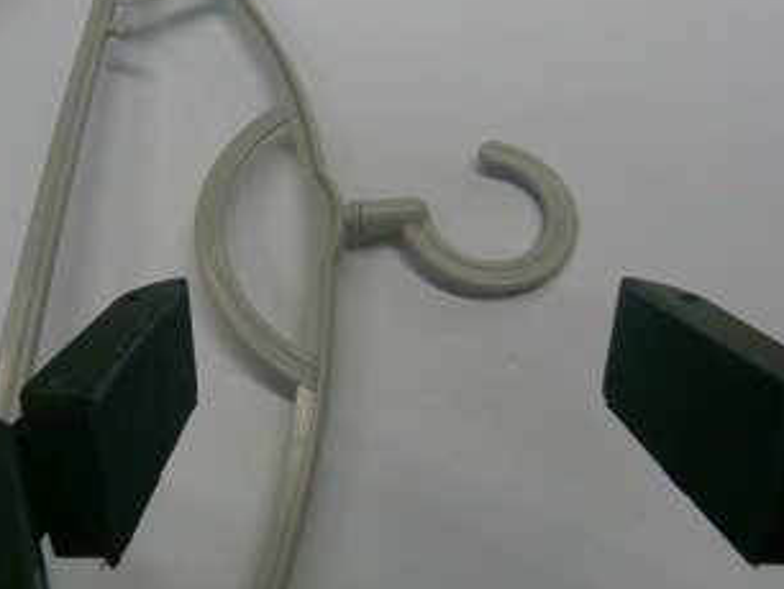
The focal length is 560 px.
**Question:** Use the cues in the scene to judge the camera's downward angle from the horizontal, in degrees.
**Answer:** 63

